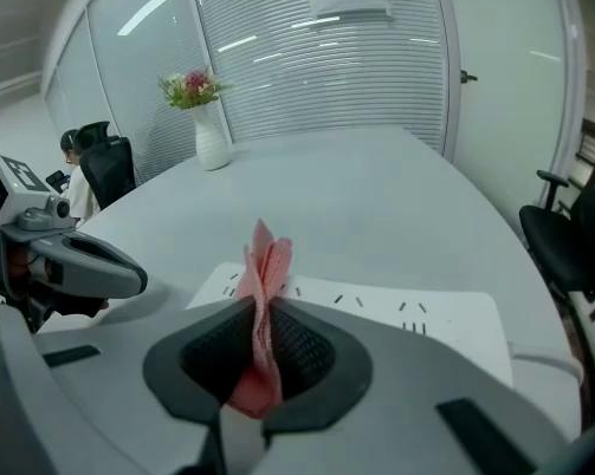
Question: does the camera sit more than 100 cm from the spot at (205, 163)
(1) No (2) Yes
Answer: 1

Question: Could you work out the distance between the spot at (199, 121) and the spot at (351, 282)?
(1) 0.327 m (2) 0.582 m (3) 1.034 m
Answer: 2

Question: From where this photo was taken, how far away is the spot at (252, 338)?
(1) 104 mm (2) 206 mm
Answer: 1

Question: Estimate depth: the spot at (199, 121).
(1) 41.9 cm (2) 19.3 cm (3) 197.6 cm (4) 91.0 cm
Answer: 1

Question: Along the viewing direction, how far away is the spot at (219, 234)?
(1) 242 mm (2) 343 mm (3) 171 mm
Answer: 1

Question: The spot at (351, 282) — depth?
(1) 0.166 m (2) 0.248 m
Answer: 1

